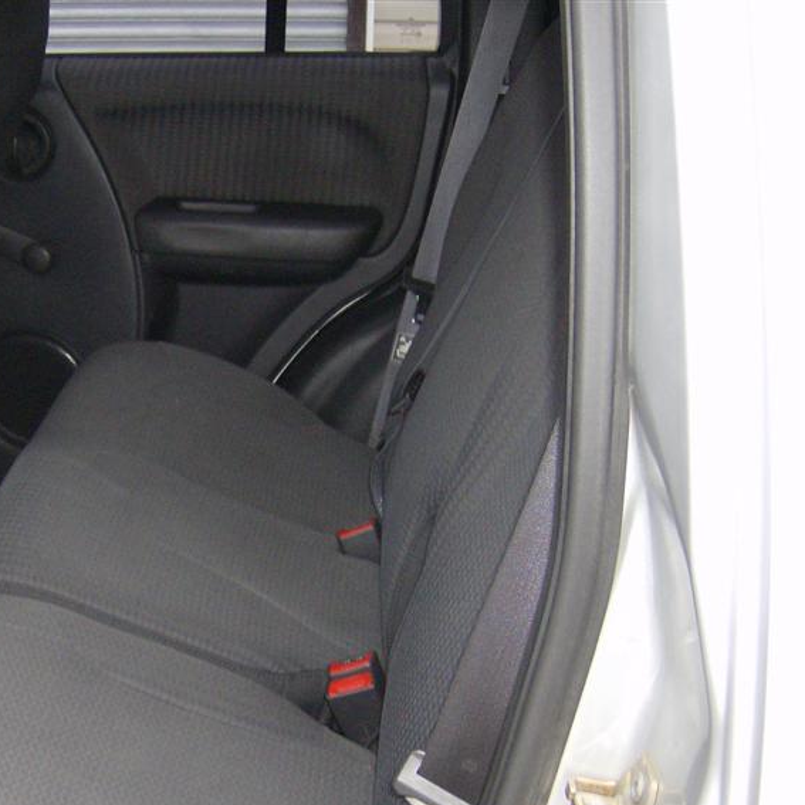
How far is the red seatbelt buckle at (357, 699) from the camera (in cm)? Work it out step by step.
Endpoints: (368, 652), (365, 747)
Physical size: about 9.2 cm
Size in the image = sqrt((368 - 365)^2 + (747 - 652)^2) = 95 px
Focal length: about 1520 px
Depth = focal length * physical size / size in the image = 1520 * 9.2 / 95 = 147.2 cm
